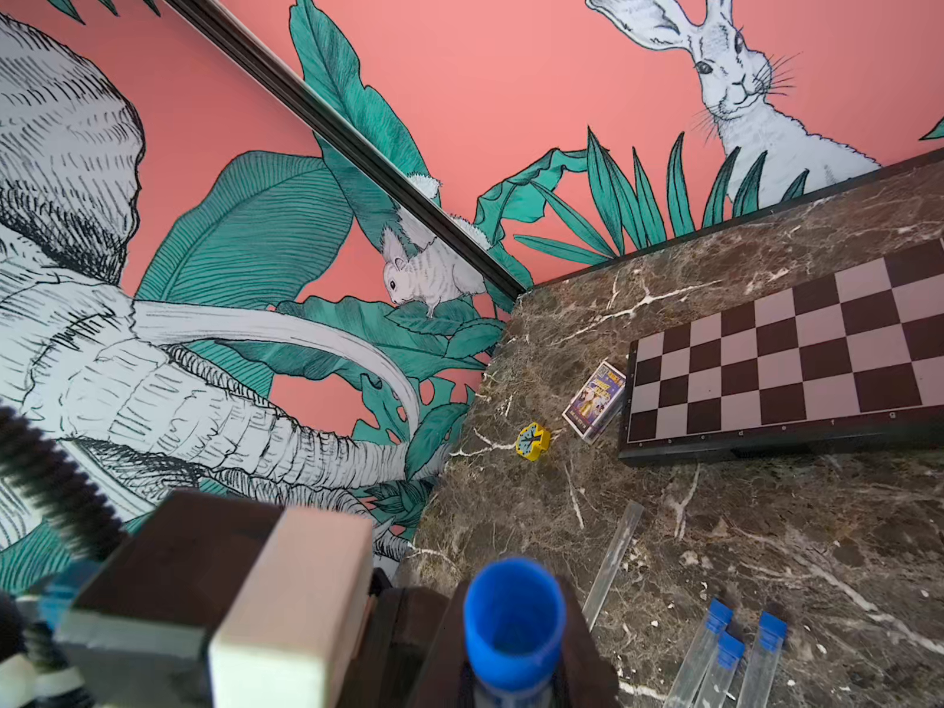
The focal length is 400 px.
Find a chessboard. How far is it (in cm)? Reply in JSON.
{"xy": [877, 357], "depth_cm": 28.8}
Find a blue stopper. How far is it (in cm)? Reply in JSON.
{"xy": [732, 647], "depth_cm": 28.4}
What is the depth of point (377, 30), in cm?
52.7
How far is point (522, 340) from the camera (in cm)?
75.2
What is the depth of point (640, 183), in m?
0.545
